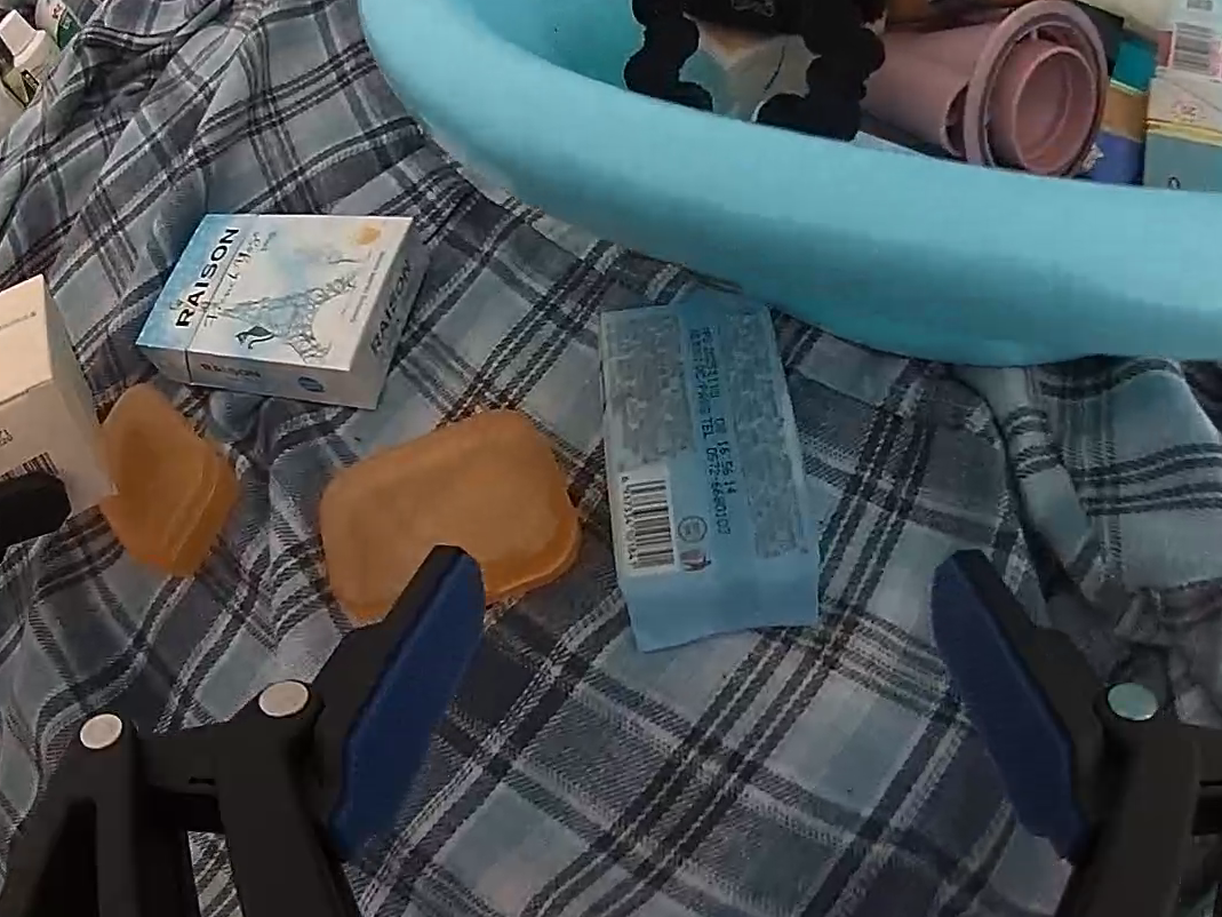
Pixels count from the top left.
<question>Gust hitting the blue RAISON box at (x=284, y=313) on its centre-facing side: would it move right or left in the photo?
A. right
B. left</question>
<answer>B</answer>
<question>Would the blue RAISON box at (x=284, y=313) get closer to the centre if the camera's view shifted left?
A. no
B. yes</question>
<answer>B</answer>
